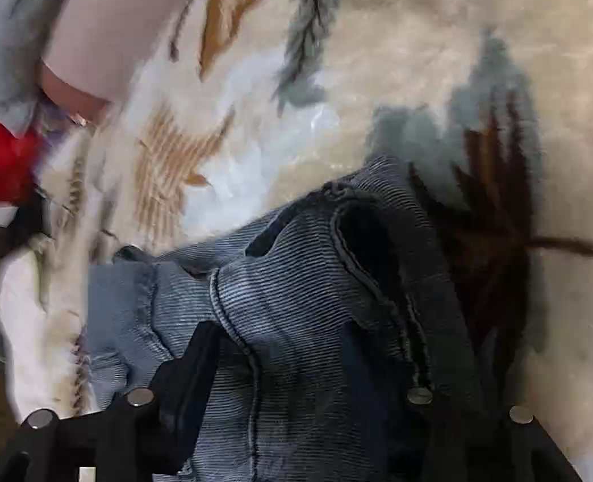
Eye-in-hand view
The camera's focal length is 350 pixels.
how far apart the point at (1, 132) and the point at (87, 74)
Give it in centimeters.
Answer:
25.8 centimeters.
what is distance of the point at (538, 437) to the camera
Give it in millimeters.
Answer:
56 millimeters.
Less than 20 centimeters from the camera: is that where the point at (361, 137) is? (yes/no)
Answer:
Yes.
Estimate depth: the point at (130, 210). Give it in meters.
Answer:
0.306 meters.
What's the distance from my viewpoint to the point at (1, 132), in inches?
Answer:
19.8 inches.
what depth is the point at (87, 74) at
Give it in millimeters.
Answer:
468 millimeters.
